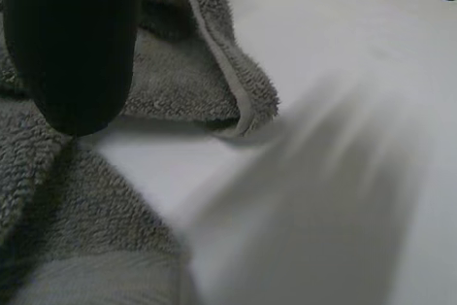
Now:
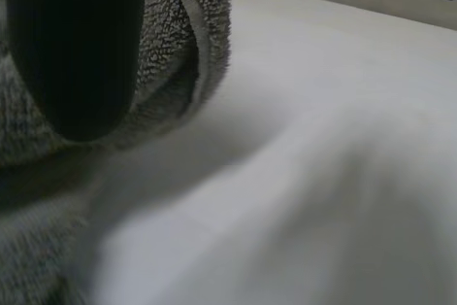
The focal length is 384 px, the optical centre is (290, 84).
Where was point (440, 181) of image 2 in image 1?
[387, 113]
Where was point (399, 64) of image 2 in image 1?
[367, 11]
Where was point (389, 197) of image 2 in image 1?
[341, 122]
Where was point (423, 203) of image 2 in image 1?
[369, 130]
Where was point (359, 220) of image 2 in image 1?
[313, 138]
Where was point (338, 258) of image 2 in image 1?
[292, 165]
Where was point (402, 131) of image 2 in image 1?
[361, 70]
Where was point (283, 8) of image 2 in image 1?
out of view
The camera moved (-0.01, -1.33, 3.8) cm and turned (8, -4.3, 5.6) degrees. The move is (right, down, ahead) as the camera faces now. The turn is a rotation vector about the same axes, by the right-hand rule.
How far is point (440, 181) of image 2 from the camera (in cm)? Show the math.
Match in image 1: (387, 113)
Lens distortion: small
With the camera's turn undone = (387, 113) rotated by (-8, 4.3, -5.6) degrees = (426, 158)
Parallax in y = 158 - 181 = -23 px
Pixels from centre = 158 - 84 = 74 px
Depth = (focal length * move down - pixels from centre * move ahead) / parallax = (384 * (-1.33) - 74 * 3.8) / (-23) = (-510.72 - 281.2) / (-23) = -791.92 / (-23) = 34.4 cm
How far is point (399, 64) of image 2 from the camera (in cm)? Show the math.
Match in image 1: (367, 11)
Lens distortion: small
With the camera's turn undone = (367, 11) rotated by (-8, 4.3, -5.6) degrees = (391, 56)
Parallax in x = 391 - 399 = -8 px, too small to triangulate
Estimated depth: about 49.6 cm
